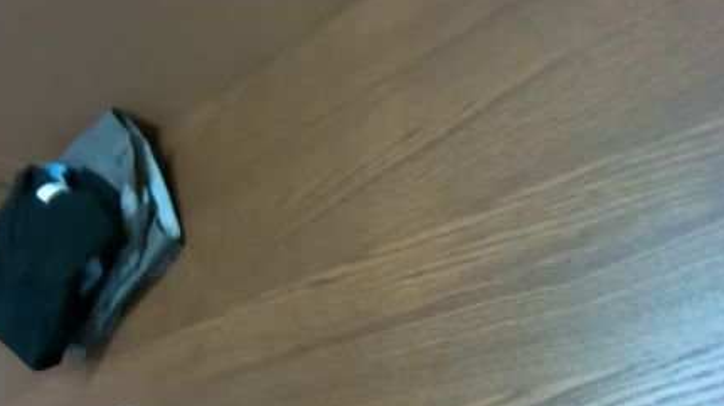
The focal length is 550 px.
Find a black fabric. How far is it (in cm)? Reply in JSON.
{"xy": [29, 300], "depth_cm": 69.9}
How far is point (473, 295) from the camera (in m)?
0.467
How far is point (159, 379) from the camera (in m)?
0.682
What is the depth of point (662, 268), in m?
0.388
